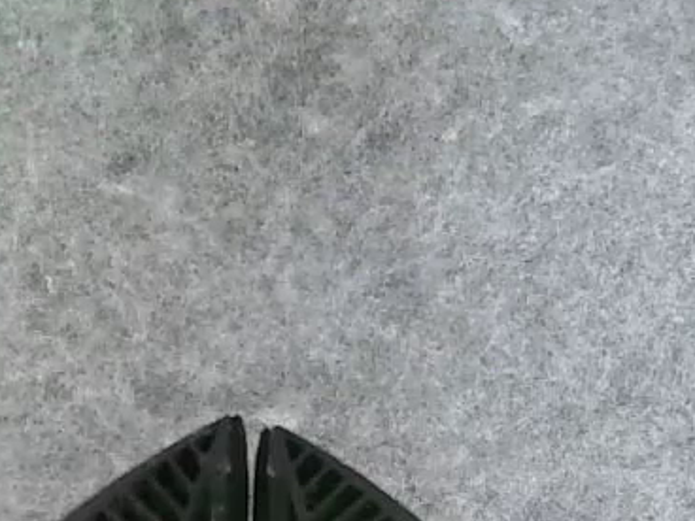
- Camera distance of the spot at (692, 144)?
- 22.0 cm.
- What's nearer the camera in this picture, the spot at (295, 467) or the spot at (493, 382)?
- The spot at (295, 467).
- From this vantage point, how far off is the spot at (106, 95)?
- 21.4 cm.
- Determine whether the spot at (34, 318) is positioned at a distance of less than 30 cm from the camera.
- Yes.
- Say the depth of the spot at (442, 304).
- 22.0 cm.
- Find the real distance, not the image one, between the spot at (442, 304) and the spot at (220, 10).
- 9.2 cm.
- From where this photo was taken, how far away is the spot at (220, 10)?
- 21.3 cm.
